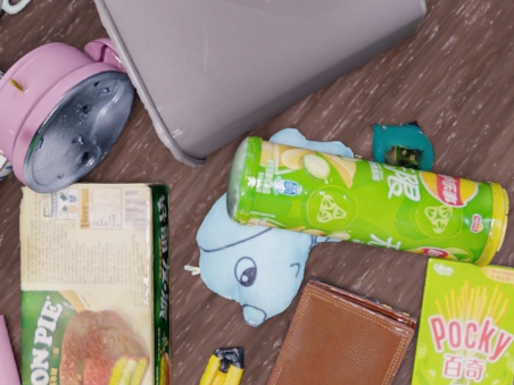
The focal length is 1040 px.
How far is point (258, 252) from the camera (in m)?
0.859
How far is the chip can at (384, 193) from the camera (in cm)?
83.9
